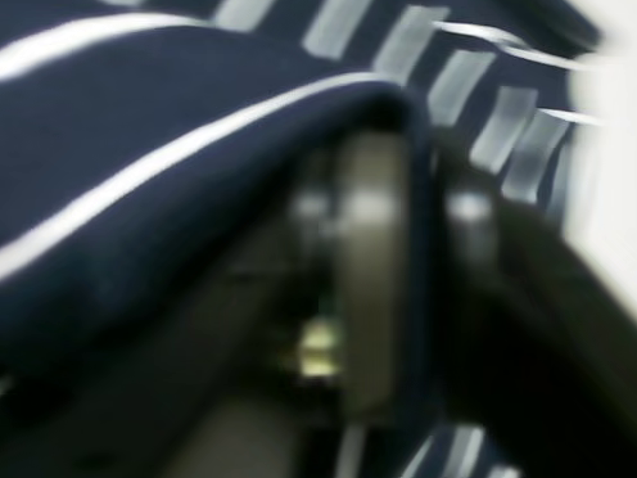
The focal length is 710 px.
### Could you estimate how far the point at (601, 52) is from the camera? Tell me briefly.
From the lens, the point at (601, 52) is about 29.4 cm away.

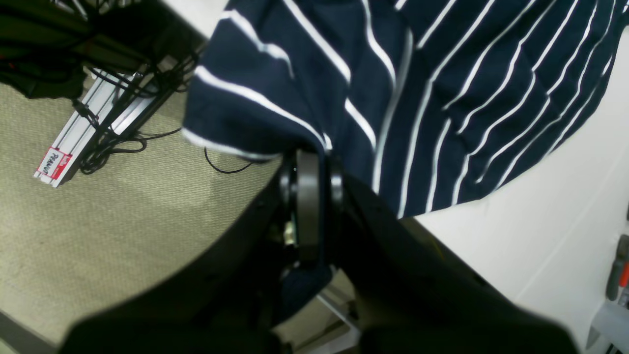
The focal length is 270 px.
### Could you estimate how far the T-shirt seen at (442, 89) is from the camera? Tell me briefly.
From the lens, the T-shirt seen at (442, 89) is about 17.8 cm away.

